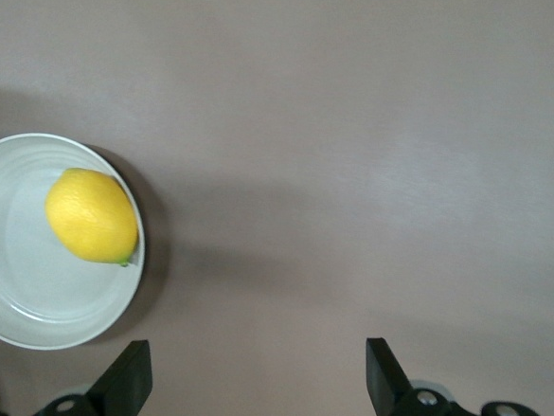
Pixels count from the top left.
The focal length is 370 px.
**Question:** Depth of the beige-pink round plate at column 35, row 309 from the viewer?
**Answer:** 14.0 in

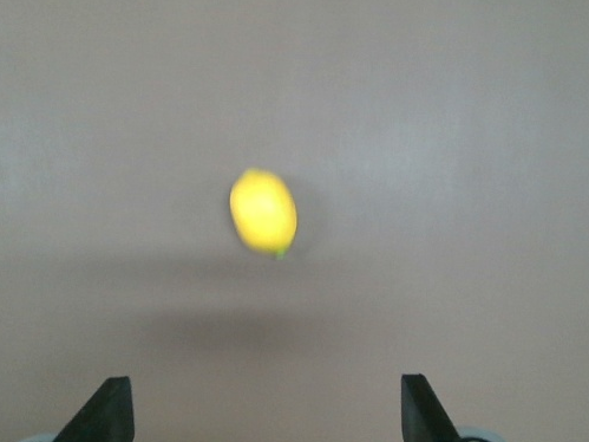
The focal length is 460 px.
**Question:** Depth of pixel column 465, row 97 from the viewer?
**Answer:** 18.8 in

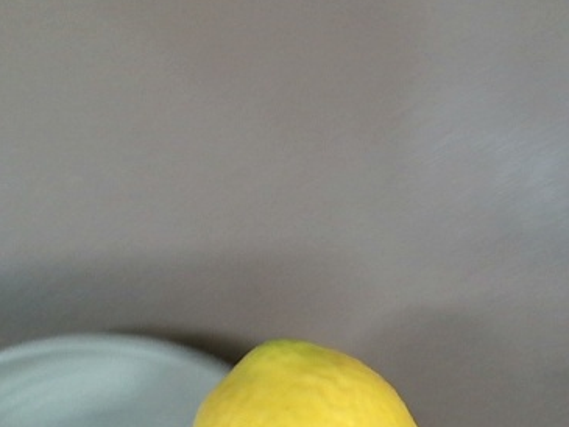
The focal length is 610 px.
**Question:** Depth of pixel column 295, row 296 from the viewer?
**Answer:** 9.1 in

